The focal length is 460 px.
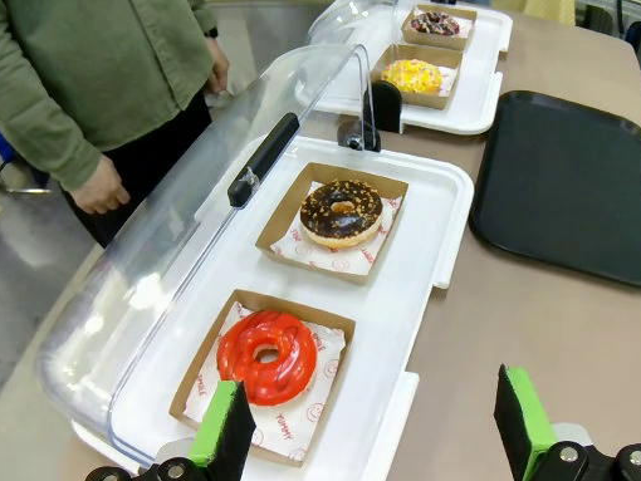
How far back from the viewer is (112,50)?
598mm

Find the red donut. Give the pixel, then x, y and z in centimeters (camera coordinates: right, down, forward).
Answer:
[267, 356], at (-5.0, 10.7, 41.0)

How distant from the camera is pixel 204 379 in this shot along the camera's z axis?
410 mm

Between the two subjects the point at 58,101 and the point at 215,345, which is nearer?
the point at 215,345

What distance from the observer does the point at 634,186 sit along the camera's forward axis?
0.532 m

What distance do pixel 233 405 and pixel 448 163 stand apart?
1.609 feet

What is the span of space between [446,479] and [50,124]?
635 millimetres

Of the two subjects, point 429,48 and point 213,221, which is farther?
point 429,48

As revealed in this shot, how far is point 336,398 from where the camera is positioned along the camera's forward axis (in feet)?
1.302

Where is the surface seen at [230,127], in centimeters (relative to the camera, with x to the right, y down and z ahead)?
(-8.0, -10.0, 39.1)

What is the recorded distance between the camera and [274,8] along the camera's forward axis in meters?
1.156

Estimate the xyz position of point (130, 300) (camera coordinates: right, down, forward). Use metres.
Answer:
(-0.123, 0.038, 0.275)

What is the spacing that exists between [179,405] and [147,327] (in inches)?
6.66

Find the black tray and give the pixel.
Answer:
(571,185)

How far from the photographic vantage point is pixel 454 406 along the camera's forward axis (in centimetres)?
38.3

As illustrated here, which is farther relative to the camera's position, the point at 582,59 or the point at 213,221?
the point at 582,59

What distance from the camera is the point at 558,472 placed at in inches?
3.11

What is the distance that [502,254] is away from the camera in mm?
484

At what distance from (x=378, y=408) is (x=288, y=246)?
208 millimetres
